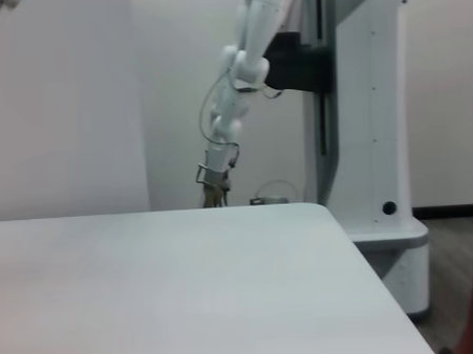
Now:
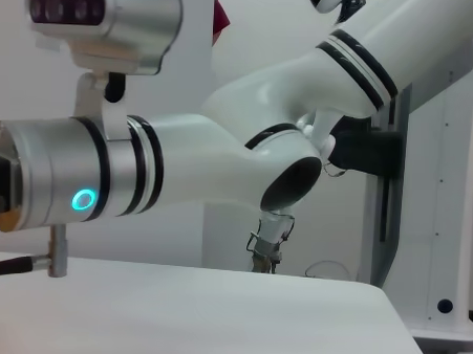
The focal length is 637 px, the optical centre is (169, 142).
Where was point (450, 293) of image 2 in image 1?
[393, 195]
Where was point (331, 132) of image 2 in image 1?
[264, 55]
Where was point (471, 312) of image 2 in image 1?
[415, 209]
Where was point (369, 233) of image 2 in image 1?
[311, 148]
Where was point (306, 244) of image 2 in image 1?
[254, 168]
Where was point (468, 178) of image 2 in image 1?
[398, 83]
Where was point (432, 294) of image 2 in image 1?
[376, 198]
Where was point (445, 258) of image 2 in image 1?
[384, 162]
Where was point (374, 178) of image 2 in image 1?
[310, 95]
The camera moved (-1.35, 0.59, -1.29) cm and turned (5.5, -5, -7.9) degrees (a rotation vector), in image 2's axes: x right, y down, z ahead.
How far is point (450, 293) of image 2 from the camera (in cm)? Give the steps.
Same point in image 1: (393, 195)
Lens distortion: small
Without the rotation = (393, 195) rotated by (-5.5, 5, 7.9) degrees = (447, 296)
Parallax in x = 447 − 450 = -3 px, too small to triangulate
Estimated depth ≈ 190.8 cm
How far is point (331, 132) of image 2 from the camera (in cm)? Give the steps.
Same point in image 1: (264, 55)
Lens distortion: small
Without the rotation = (264, 55) rotated by (-5.5, 5, 7.9) degrees = (328, 133)
Parallax in x = 328 − 331 = -3 px, too small to triangulate
Estimated depth ≈ 193.3 cm
